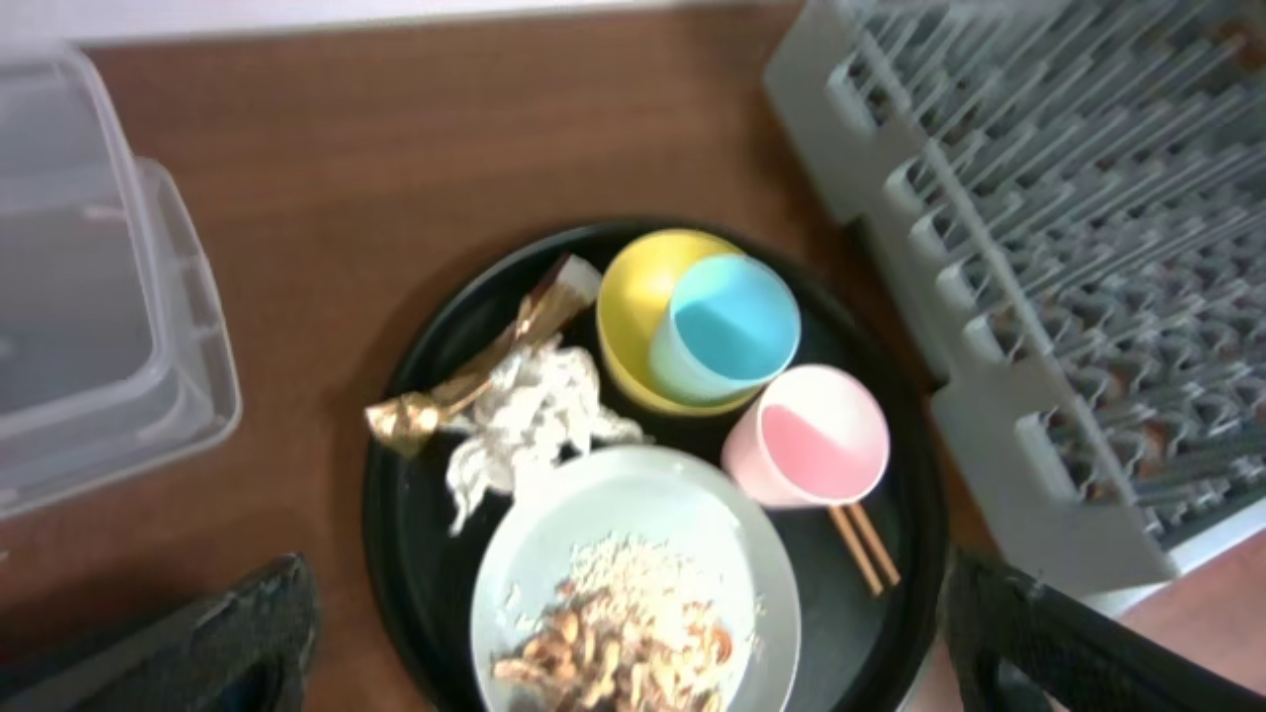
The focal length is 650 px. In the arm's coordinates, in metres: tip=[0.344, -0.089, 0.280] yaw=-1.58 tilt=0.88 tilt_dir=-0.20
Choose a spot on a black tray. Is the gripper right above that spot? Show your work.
Black tray: pixel (867, 633)
Spot straight below the gripper: (512, 619)
Error right in the picture: about 0.219 m
Error up in the picture: about -0.005 m
Picture right, in the arm's axes = (cos(yaw), sin(yaw)) = (cos(-1.58), sin(-1.58)) = (-0.009, -1.000)
Picture up, in the arm's axes = (-sin(yaw), cos(yaw)) = (1.000, -0.009)
Move = error right * picture right + error up * picture up = 0.219 * (-0.009, -1.000) + (-0.005) * (1.000, -0.009) = (-0.007, -0.219) m
New position = tip + move = (0.344, -0.089) + (-0.007, -0.219) = (0.337, -0.308) m
Length of the move = sqrt((-0.007)^2 + (-0.219)^2) = 0.219 m
Lined up (within 0.02 m)? 0.219 >= 0.02, so no
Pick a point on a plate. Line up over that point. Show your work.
Plate: pixel (643, 493)
Spot straight below the gripper: (512, 619)
Error right in the picture: about 0.072 m
Error up in the picture: about 0.073 m
Picture right, in the arm's axes = (cos(yaw), sin(yaw)) = (cos(-1.58), sin(-1.58)) = (-0.009, -1.000)
Picture up, in the arm's axes = (-sin(yaw), cos(yaw)) = (1.000, -0.009)
Move = error right * picture right + error up * picture up = 0.072 * (-0.009, -1.000) + 0.073 * (1.000, -0.009) = (0.072, -0.073) m
New position = tip + move = (0.344, -0.089) + (0.072, -0.073) = (0.416, -0.162) m
Length of the move = sqrt(0.072^2 + (-0.073)^2) = 0.103 m
Lined up before the move (within 0.02 m)? 0.103 >= 0.02, so no
